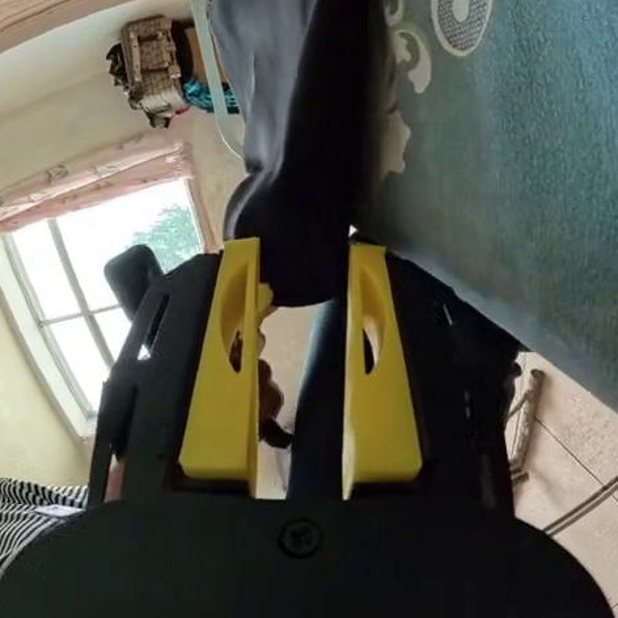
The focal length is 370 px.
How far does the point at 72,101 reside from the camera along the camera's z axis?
1.994m

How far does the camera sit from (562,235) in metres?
0.069

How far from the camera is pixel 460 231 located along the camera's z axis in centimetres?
10.7

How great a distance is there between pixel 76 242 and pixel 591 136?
10.831ft

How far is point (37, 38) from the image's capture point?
1.125 metres

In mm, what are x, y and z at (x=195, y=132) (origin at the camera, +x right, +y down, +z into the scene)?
(-796, -1204, 2279)

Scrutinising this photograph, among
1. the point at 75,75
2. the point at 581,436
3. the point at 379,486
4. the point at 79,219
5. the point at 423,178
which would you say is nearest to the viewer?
the point at 379,486

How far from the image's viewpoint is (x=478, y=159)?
0.088 meters

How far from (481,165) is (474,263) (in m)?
0.030

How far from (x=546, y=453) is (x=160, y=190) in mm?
2749

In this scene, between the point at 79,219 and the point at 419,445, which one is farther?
the point at 79,219

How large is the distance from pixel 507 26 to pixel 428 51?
0.034 metres

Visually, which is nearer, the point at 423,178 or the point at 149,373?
the point at 149,373

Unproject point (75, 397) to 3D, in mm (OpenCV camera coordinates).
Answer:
(-2406, 989, 3349)

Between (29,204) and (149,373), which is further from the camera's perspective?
(29,204)

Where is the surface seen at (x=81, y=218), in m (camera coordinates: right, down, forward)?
(-1.827, -0.677, 2.545)

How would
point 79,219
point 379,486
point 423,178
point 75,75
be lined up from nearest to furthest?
1. point 379,486
2. point 423,178
3. point 75,75
4. point 79,219

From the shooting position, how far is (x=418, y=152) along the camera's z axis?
114 millimetres

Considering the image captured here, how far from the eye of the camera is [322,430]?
0.250 metres

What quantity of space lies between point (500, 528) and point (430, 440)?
2.2cm

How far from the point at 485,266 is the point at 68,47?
2.300 metres

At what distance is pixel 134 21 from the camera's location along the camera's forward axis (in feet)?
4.479

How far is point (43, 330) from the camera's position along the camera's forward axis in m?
2.978
